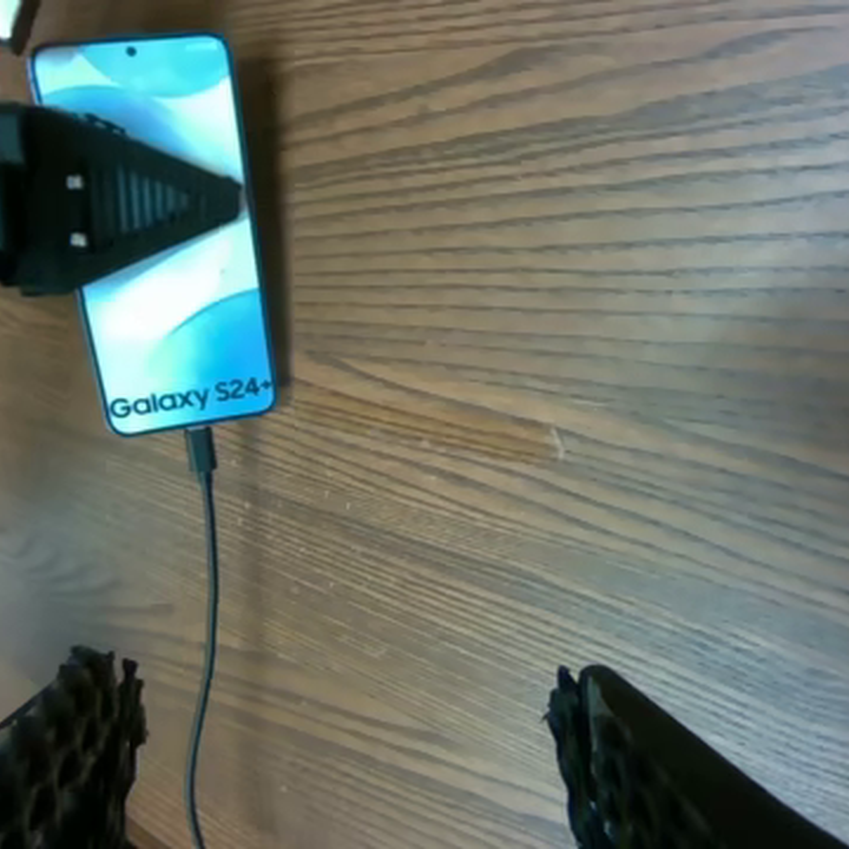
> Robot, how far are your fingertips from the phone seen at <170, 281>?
0.251 m
